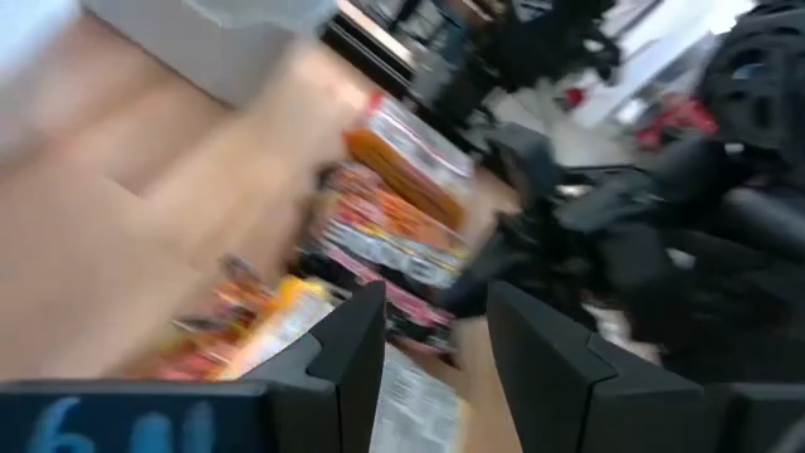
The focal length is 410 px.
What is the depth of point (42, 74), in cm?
23.1
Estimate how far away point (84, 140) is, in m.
0.22
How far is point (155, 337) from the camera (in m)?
0.19
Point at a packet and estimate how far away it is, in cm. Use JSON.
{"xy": [423, 167], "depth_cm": 36.8}
